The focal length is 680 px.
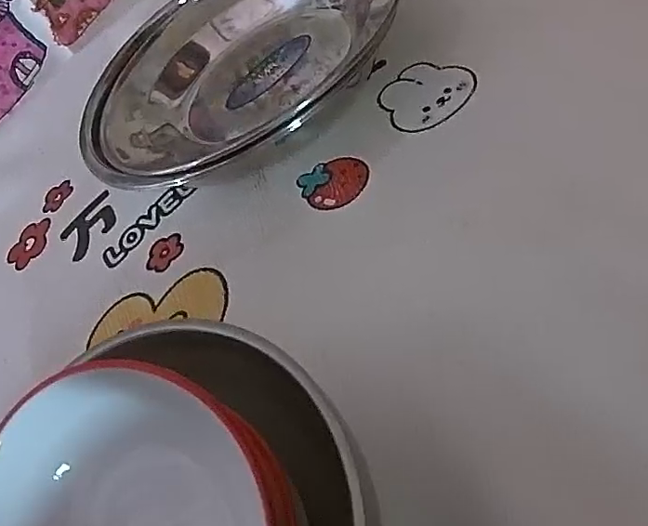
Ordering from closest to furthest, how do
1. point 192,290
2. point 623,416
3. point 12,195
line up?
point 623,416
point 192,290
point 12,195

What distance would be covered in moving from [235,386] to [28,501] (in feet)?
0.197

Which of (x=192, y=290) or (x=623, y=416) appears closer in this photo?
(x=623, y=416)

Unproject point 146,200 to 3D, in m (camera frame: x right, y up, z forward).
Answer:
(-0.084, 0.031, 0.320)

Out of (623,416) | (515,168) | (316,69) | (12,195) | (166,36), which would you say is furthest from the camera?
(12,195)

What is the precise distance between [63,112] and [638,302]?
0.352m

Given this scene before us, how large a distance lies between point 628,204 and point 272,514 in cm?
15.4

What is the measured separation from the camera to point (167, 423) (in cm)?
14.6

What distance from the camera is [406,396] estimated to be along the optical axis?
0.677 ft

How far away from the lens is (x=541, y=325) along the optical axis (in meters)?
0.200

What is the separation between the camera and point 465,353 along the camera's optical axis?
8.11 inches

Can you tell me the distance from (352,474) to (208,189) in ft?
0.643

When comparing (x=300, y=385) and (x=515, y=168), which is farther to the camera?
(x=515, y=168)

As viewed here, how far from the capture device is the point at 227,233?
28.1 centimetres

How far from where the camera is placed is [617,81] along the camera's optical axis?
0.240 metres

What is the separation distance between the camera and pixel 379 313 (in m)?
0.227

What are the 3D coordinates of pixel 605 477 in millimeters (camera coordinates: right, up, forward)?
(76, -55, 167)

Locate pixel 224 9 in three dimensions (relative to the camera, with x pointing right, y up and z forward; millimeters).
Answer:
(-53, 136, 347)

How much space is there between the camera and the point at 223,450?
13.9 centimetres

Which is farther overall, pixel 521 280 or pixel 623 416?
pixel 521 280

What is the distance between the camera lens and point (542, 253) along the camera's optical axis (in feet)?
0.700

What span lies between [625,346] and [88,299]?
22.5 centimetres

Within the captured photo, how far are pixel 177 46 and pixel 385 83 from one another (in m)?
0.123
